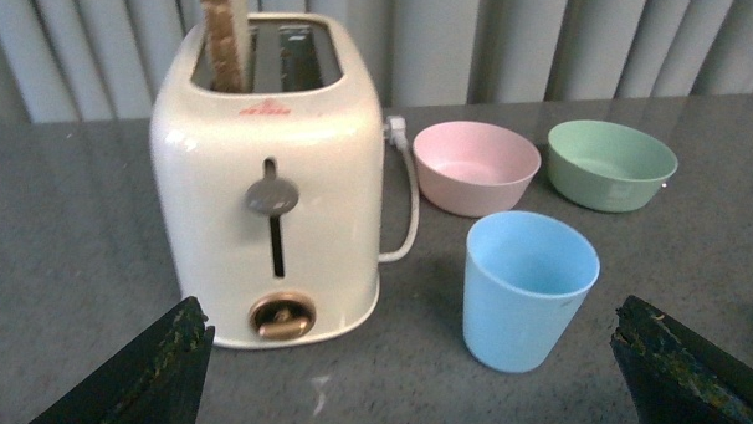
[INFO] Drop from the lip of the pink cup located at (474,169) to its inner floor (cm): 3.9
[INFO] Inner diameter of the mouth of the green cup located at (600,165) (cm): 11.6
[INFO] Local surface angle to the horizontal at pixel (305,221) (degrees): 89
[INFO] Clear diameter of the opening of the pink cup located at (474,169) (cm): 11.1
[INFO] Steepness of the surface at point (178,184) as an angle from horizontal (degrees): 85
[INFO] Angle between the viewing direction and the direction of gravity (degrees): 53
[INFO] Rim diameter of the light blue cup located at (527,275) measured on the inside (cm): 7.1
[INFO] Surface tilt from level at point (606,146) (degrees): 70
